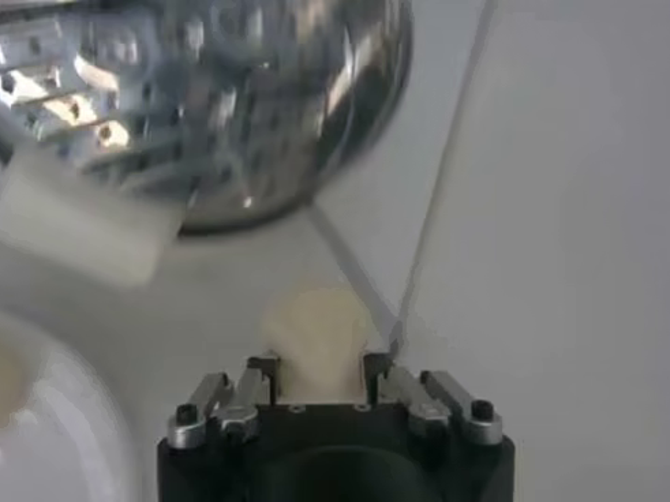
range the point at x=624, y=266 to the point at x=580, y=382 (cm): 12.2
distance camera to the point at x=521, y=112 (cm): 48.6
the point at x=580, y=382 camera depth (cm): 41.1
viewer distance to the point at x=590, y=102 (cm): 47.5
